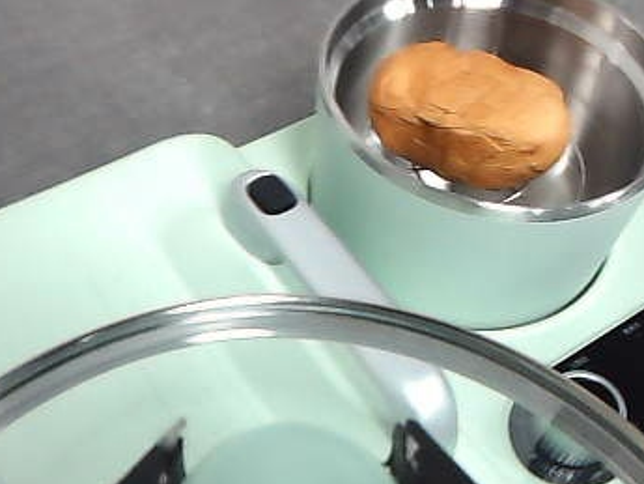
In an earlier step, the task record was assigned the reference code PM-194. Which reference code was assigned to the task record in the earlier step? PM-194
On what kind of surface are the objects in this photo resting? A pale green, appliance-like surface
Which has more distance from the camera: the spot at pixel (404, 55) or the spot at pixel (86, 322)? the spot at pixel (404, 55)
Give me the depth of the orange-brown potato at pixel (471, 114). approx. 37.4 cm
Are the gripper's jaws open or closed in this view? Open, with the jaws apart
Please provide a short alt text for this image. An orange-brown, potato-like item sits in a pot near a glass lid and a light-coloured handled utensil.
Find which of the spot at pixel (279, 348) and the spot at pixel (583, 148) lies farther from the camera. the spot at pixel (583, 148)
